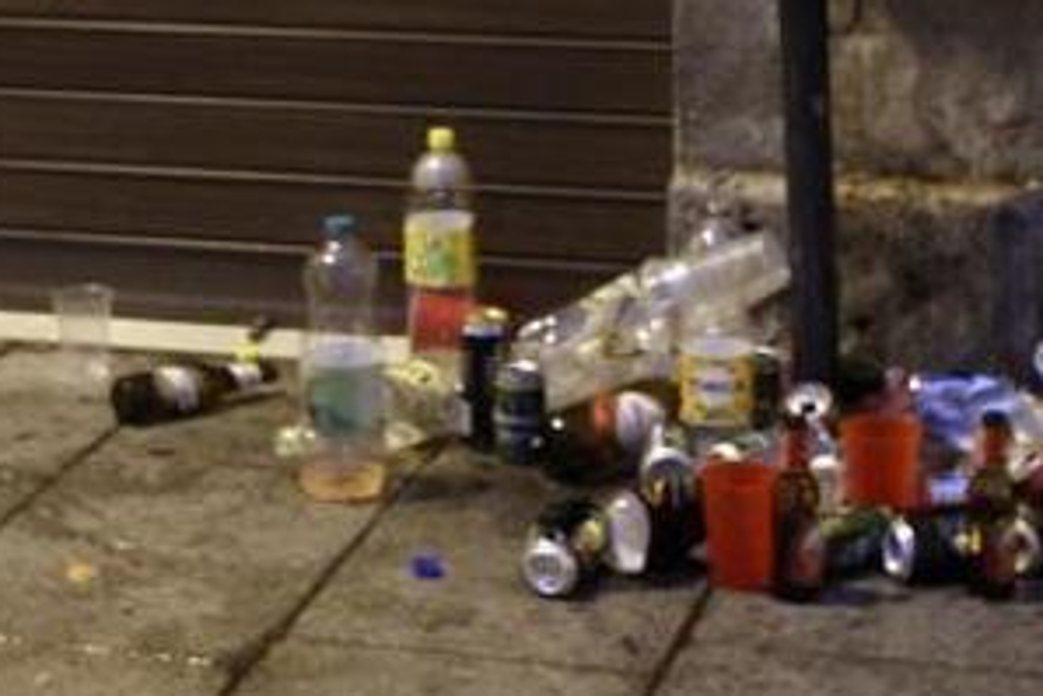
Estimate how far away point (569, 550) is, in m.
4.949
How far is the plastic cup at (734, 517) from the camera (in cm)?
491.4
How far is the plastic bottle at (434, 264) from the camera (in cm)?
578.1
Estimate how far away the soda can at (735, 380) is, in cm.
530.5
